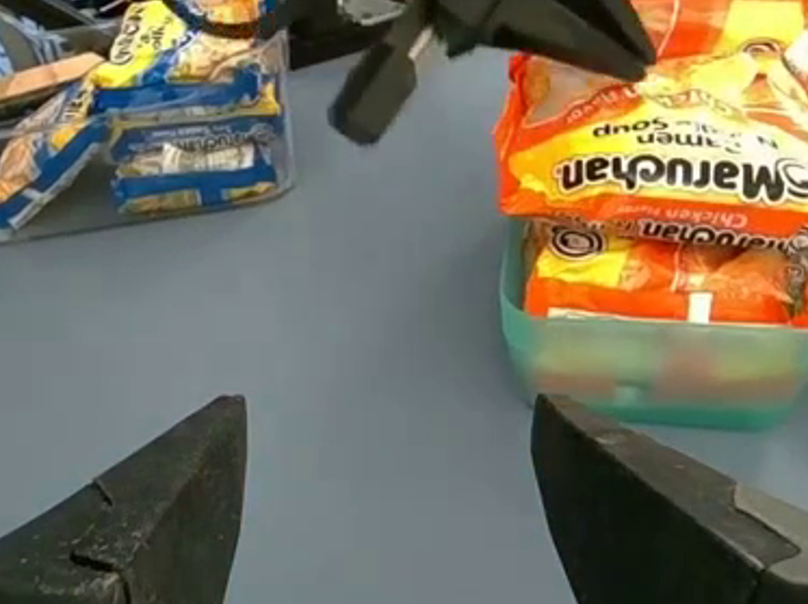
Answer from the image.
I'm teleoperating. How do I nudge the gripper in its own frame to get to the orange-red crinkly plastic Maruchan packet located at (679,156), in centimetres?
Answer:
Right: 11.6 cm, up: 1.8 cm, forward: 17.0 cm
